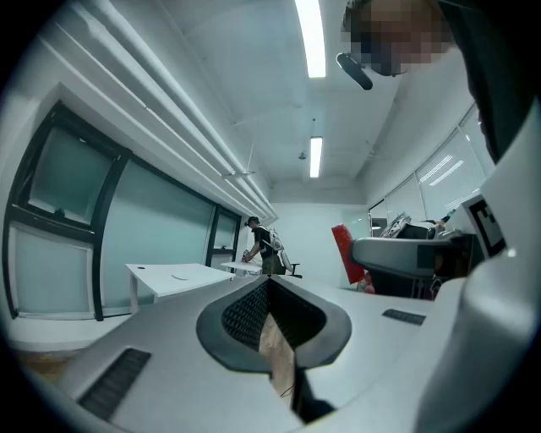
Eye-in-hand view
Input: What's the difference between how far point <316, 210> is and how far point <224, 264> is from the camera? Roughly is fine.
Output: It's 1.8 meters farther away.
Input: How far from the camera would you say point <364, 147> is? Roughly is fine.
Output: Approximately 2.4 meters.
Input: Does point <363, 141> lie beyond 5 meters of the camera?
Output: no
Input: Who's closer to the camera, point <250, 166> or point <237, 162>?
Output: Point <237, 162> is closer to the camera.
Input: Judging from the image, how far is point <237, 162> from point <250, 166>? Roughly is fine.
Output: I'd say 1.5 meters.
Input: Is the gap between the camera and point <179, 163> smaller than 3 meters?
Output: yes
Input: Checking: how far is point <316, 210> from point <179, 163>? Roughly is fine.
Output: approx 3.6 meters
